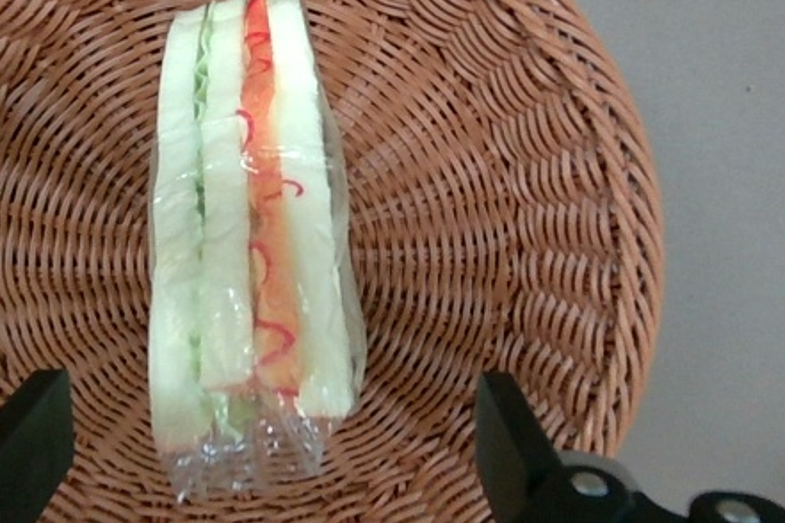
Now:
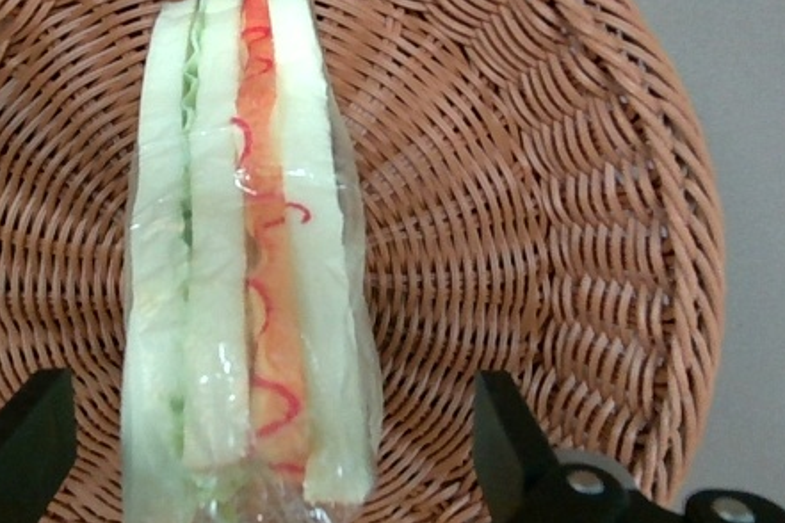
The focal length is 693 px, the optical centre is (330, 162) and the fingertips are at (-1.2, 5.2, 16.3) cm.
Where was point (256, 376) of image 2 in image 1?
[259, 318]
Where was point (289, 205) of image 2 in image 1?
[285, 181]
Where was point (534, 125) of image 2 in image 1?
[502, 117]
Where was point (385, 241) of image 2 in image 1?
[371, 219]
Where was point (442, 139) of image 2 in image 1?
[421, 130]
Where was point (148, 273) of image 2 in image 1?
[169, 237]
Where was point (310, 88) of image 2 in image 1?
[303, 84]
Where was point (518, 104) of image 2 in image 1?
[488, 98]
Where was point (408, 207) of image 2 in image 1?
[391, 189]
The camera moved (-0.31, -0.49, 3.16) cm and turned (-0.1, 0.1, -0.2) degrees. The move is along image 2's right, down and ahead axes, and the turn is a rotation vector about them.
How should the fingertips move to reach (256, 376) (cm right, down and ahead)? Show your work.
Same point in image 1: (259, 318)
Lens distortion: small
Without the rotation = (259, 318) rotated by (0.1, -0.1, 0.2) degrees = (257, 317)
Parallax in y = 317 - 376 = -59 px
Pixels from centre = 317 - 162 = 155 px
Depth = (focal length · move down - pixels from centre · move ahead) / parallax = (693 · (-0.49) - 155 · 3.16) / (-59) = (-339.57 - 489.8) / (-59) = -829.37 / (-59) = 14.1 cm
Right of the camera = (x - centre x) · depth / focal length = (256 - 330) · 14.1 / 693 = -1.5 cm
Down from the camera = (y - centre y) · depth / focal length = (376 - 162) · 14.1 / 693 = 4.4 cm
Offset = (right, down, depth) - fingertips = (-1.5, 4.4, 14.1) - (-1.2, 5.2, 16.3) = (-0.3, -0.8, -2.2) cm
Would the fingertips close on that exact spot? maybe
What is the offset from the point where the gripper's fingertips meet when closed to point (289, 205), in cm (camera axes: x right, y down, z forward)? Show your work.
Same point in image 1: (285, 181)
Lens distortion: small
Without the rotation = (285, 181) rotated by (0.1, -0.1, 0.2) degrees = (284, 180)
Parallax in y = 180 - 205 = -25 px
Pixels from centre = 180 - 162 = 18 px
Depth = (focal length · move down - pixels from centre · move ahead) / parallax = (693 · (-0.49) - 18 · 3.16) / (-25) = (-339.57 - 56.88) / (-25) = -396.45 / (-25) = 15.9 cm
Right of the camera = (x - centre x) · depth / focal length = (289 - 330) · 15.9 / 693 = -0.9 cm
Down from the camera = (y - centre y) · depth / focal length = (205 - 162) · 15.9 / 693 = 1.0 cm
Offset = (right, down, depth) - fingertips = (-0.9, 1.0, 15.9) - (-1.2, 5.2, 16.3) = (0.3, -4.2, -0.4) cm
Would the fingertips close on that exact spot? no
